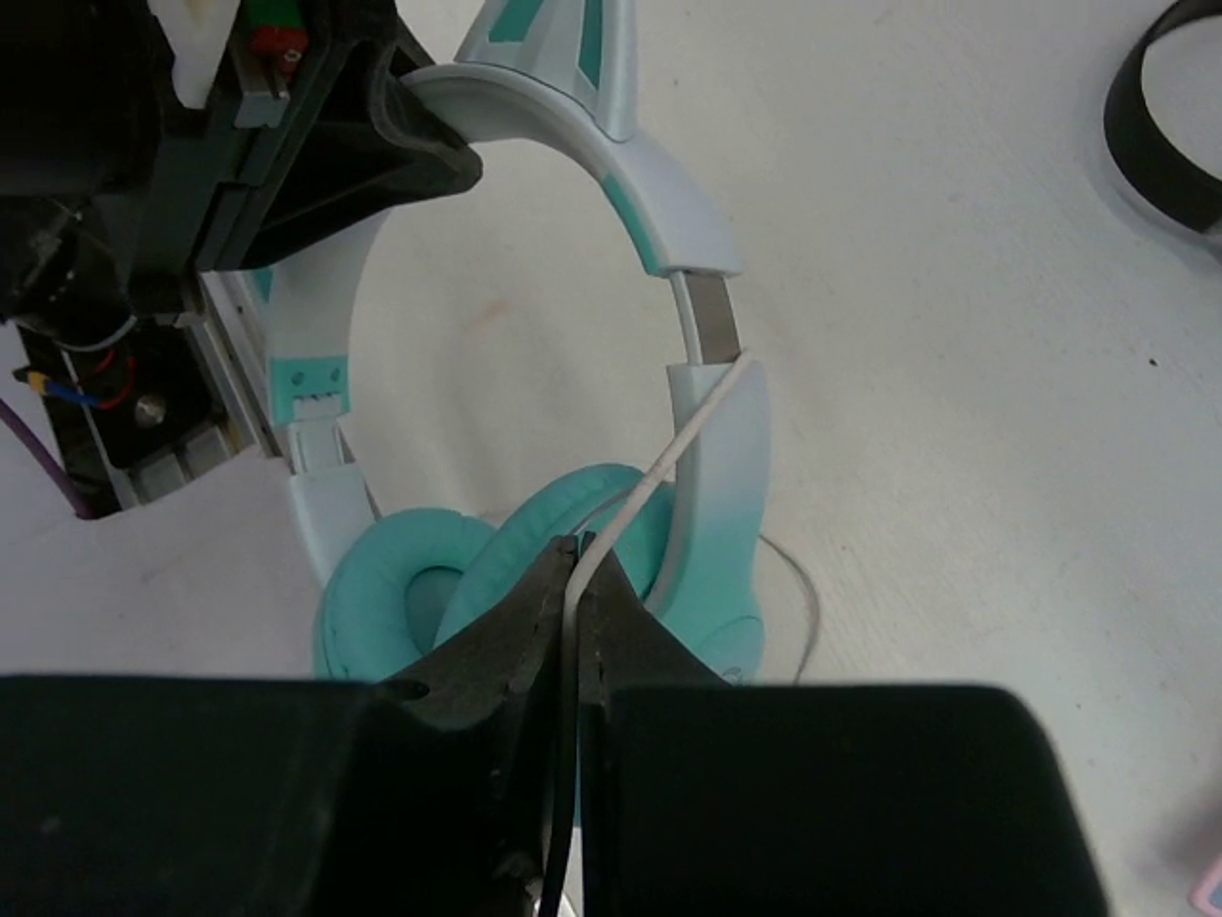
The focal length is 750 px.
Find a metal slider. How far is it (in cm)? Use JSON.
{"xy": [709, 316], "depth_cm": 15.3}
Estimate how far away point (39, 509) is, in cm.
43.1
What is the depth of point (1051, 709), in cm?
33.7
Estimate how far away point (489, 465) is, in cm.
39.8
